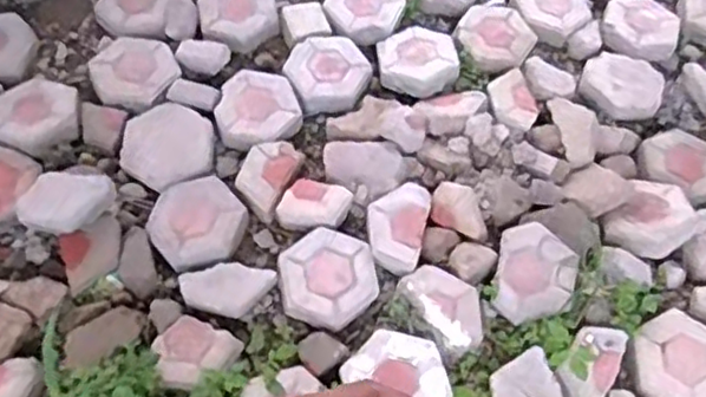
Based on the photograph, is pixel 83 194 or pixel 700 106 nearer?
pixel 83 194

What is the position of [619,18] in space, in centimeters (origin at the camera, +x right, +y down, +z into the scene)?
(73.1, -49.4, 205.3)

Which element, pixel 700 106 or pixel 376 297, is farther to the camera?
pixel 700 106

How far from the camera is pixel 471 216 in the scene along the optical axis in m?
1.667

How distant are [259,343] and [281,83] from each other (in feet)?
2.132

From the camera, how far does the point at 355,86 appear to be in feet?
6.133

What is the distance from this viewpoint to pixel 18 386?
141.7 centimetres

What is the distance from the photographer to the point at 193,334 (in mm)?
1519

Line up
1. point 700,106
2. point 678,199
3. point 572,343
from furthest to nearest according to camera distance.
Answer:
point 700,106 → point 678,199 → point 572,343

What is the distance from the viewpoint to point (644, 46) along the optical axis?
6.589 ft

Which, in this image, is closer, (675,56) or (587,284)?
(587,284)

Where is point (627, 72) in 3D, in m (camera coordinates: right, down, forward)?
(0.719, -0.329, 1.957)

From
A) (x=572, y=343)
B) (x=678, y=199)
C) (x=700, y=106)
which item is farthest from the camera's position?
(x=700, y=106)

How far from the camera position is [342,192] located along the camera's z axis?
1694 mm

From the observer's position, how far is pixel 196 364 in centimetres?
148.1

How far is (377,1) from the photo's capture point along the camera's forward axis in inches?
76.92

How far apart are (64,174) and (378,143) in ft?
2.280

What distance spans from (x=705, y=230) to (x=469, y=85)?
641 millimetres

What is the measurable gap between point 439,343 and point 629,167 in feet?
2.095

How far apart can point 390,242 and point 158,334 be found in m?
0.519

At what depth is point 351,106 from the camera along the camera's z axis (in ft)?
6.095

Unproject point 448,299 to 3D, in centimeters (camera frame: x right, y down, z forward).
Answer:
(19.9, 21.1, 156.3)

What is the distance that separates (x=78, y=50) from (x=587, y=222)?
4.361 ft
